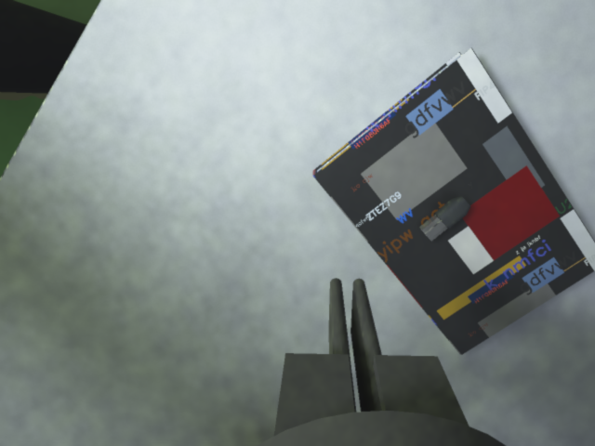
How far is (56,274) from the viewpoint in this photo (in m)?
0.338

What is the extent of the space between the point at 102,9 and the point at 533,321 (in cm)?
42.0

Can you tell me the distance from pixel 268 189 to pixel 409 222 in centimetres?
11.2

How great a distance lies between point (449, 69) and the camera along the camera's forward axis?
0.251m

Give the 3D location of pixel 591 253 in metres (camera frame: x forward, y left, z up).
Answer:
(0.284, -0.226, -0.023)

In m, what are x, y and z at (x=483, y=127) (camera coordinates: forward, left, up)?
(0.261, -0.130, 0.066)

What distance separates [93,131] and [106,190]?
0.151 ft

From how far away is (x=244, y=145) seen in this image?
0.297 metres

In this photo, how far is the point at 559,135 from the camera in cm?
28.2

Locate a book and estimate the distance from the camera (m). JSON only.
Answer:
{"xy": [502, 190], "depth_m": 0.273}

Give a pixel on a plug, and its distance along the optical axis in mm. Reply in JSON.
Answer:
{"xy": [445, 217], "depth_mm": 268}

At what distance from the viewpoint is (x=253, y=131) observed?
29.3cm

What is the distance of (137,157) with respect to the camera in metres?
0.304

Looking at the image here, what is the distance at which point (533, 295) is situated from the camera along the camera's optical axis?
29.7 centimetres

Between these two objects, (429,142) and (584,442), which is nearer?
(429,142)

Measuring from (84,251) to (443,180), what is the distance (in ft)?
0.966

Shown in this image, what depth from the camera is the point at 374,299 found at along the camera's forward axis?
33.1 cm
